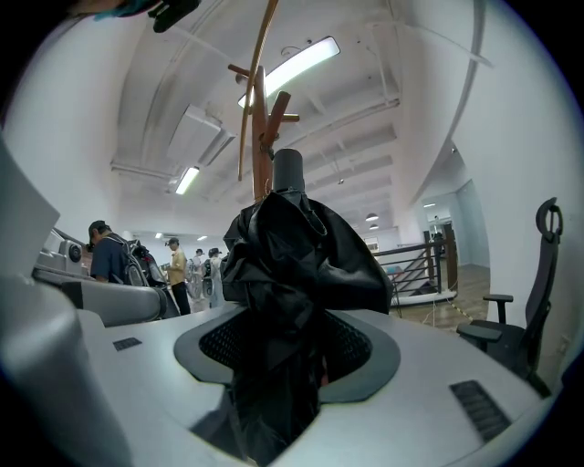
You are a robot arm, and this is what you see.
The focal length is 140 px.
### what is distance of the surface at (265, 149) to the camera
0.18 m.

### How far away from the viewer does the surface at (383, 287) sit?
0.09 m.

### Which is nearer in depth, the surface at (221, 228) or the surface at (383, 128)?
The surface at (383, 128).

